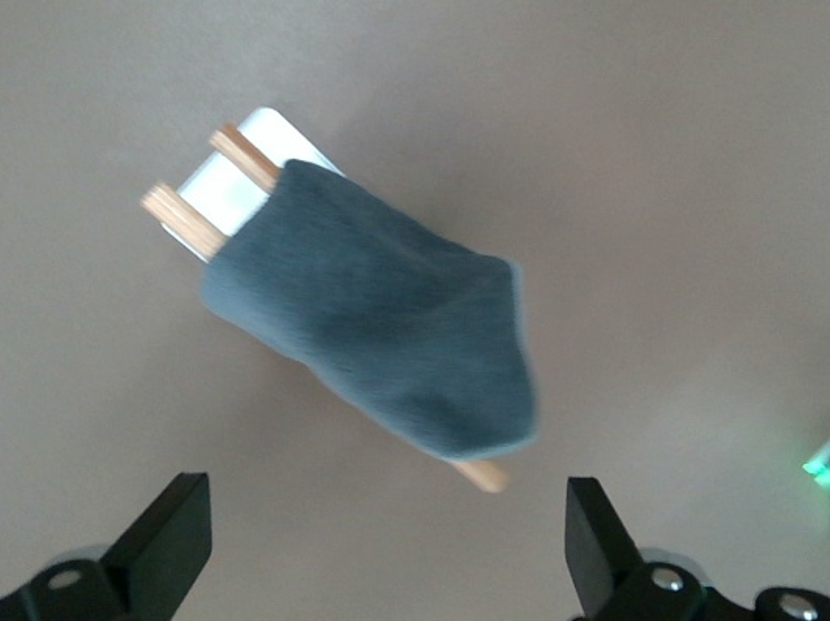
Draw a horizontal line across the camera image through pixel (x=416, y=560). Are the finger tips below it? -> no
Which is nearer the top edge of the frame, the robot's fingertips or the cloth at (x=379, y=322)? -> the cloth at (x=379, y=322)
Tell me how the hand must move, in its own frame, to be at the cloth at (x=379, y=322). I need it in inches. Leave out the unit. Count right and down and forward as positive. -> -0.6, -0.7, 5.8
